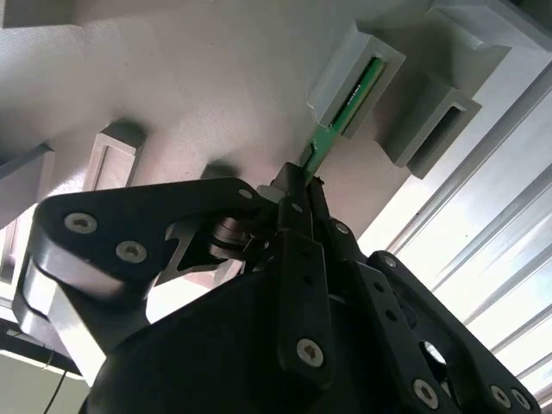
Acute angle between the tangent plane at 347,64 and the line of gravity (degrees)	5
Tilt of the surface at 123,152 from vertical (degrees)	79
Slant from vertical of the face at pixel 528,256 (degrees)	90
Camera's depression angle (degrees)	59
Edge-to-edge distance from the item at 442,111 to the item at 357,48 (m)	0.021
